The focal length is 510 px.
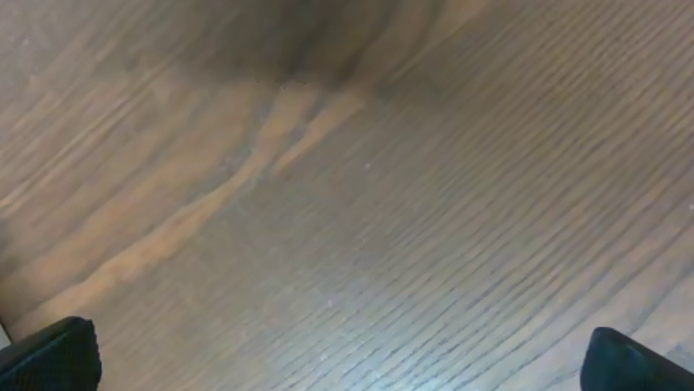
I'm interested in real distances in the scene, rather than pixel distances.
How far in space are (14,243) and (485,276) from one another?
10.17 inches

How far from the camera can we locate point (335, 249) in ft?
0.852

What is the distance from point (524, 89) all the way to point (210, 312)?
0.196 m

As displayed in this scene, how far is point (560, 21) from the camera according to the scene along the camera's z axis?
0.249 m

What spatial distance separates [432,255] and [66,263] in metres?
0.200

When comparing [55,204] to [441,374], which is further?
[55,204]

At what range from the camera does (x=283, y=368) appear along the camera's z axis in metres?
0.262

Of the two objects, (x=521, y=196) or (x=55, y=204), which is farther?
(x=55, y=204)

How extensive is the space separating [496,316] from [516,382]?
0.106 feet

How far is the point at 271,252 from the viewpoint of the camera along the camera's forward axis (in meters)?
0.264

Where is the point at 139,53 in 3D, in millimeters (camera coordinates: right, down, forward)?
(-115, -79, 275)

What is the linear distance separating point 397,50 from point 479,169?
7.3 cm

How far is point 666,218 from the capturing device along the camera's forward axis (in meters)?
0.241

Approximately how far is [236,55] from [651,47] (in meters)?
0.207

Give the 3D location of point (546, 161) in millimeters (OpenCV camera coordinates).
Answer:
(97, -16, 248)

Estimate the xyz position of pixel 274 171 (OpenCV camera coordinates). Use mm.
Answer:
(-38, -13, 265)

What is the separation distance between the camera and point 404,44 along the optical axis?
258mm

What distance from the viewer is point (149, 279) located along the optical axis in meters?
0.272

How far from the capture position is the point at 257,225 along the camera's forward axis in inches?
10.43

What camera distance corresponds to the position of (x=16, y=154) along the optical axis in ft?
0.930
